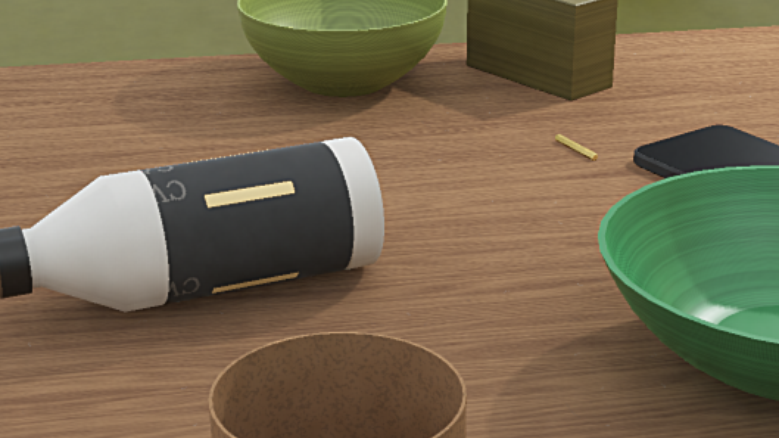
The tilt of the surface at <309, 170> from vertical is 60 degrees.
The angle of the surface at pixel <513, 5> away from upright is 0 degrees.
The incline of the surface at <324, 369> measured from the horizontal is 90 degrees.
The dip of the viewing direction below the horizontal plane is 24 degrees.
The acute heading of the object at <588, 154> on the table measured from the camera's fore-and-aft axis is 29 degrees.
